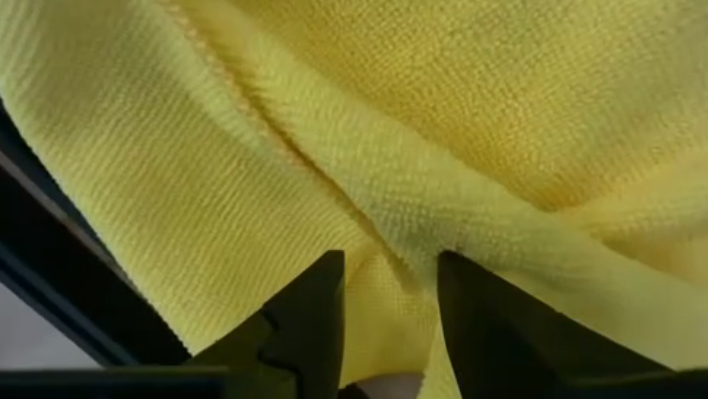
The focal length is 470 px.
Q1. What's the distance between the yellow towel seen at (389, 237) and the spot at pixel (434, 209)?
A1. 1.4 cm

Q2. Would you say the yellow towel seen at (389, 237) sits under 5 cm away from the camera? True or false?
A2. False

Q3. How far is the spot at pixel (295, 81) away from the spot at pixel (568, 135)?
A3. 6.6 cm

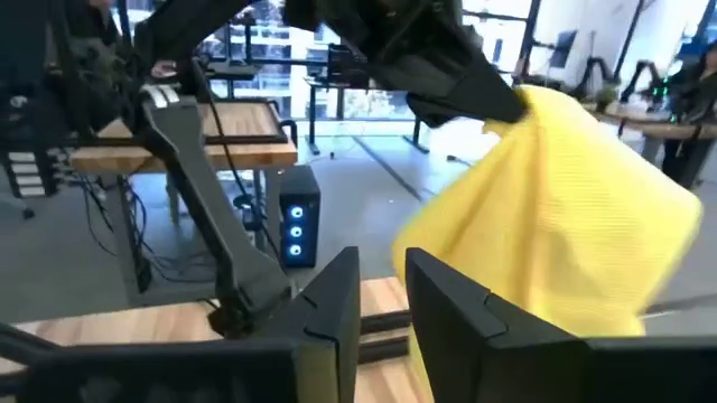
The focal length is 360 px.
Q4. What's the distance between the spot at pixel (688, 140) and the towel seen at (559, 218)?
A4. 391.1 cm

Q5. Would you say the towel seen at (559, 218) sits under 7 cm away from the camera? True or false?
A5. False

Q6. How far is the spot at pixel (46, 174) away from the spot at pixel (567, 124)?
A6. 163.6 cm

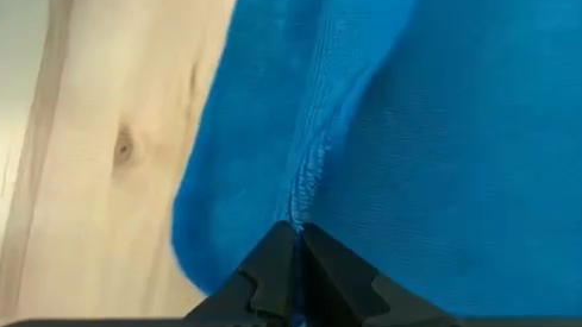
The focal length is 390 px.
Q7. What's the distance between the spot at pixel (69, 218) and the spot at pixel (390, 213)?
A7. 12.2 cm

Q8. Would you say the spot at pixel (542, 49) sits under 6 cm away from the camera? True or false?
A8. False

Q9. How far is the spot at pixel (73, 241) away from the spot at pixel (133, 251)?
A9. 2.6 cm

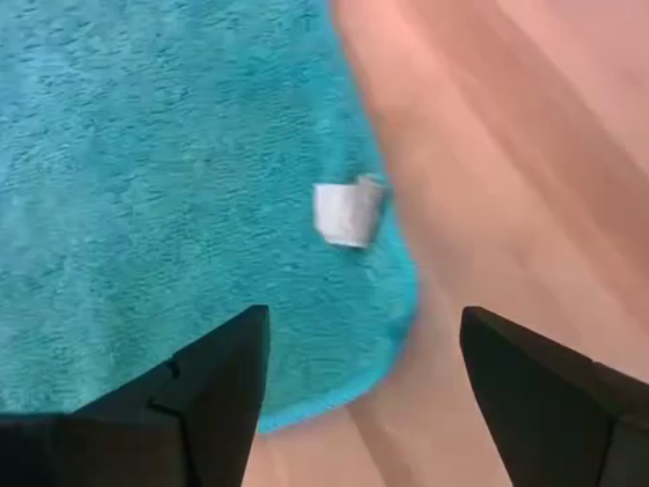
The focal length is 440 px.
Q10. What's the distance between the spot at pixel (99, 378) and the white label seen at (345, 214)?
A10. 10.2 cm

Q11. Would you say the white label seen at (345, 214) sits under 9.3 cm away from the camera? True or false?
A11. False

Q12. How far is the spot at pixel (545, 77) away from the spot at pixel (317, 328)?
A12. 12.4 cm

